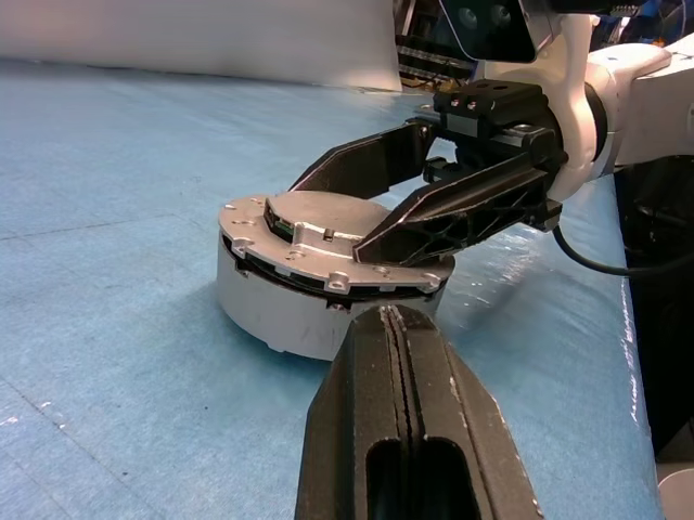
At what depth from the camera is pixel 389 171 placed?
0.671ft

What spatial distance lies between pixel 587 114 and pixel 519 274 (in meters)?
0.12

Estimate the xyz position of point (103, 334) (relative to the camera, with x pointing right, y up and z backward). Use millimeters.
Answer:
(-86, -24, -148)

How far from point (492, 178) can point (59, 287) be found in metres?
0.17

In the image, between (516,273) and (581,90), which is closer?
(581,90)

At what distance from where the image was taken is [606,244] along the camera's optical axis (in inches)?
14.69

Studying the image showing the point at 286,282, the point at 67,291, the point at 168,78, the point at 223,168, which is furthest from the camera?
the point at 168,78

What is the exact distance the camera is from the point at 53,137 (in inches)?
11.85

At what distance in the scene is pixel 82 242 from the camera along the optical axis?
194mm

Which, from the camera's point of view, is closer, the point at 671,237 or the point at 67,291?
the point at 67,291

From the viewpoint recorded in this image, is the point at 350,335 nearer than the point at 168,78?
Yes

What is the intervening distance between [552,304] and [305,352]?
0.17 m

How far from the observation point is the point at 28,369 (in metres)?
0.13

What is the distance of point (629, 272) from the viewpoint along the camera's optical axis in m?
0.31

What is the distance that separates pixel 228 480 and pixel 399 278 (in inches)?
2.96

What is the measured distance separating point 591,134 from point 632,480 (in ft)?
0.43

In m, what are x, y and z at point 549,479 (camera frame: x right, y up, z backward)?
(0.064, -0.069, -0.137)

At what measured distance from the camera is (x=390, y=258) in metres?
0.14

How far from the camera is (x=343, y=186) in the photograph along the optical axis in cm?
19.3

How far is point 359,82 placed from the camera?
997mm

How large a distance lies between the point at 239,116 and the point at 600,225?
401 millimetres

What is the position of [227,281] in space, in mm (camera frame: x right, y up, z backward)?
(-43, -6, -151)

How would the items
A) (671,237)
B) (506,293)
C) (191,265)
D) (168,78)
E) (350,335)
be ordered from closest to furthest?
(350,335)
(191,265)
(506,293)
(168,78)
(671,237)
